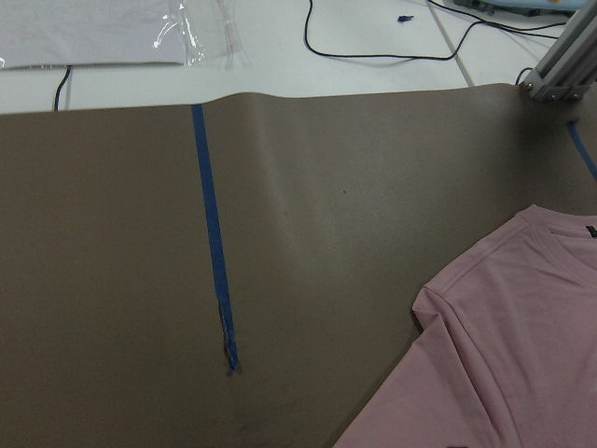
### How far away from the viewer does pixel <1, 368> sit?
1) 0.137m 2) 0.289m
2

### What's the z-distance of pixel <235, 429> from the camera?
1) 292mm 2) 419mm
1

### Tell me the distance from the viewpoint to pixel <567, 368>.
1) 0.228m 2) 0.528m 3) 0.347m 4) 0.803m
3

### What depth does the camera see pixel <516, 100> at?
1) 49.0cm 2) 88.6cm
1

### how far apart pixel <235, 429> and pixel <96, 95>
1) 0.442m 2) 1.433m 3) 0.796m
1

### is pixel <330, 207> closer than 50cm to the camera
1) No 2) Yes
2

